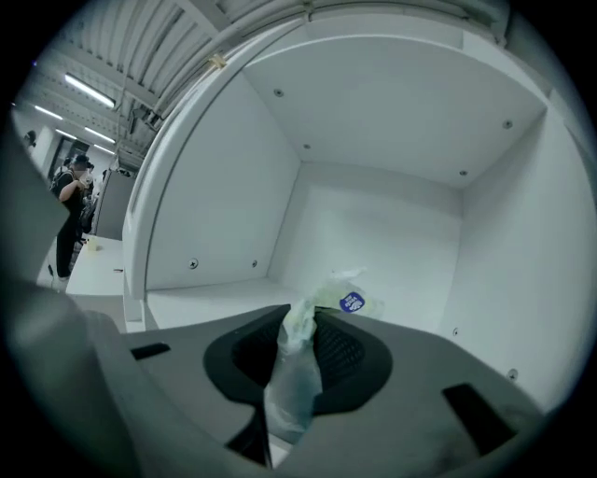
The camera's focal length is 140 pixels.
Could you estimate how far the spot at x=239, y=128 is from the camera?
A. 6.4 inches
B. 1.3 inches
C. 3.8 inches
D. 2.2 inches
A
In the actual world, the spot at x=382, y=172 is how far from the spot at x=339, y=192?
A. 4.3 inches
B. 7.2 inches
A
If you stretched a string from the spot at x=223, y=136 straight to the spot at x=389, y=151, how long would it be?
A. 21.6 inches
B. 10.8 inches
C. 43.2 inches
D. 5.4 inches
B
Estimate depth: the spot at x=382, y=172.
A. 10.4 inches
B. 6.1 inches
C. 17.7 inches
A
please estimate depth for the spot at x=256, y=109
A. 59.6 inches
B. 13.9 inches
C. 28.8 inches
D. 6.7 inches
D
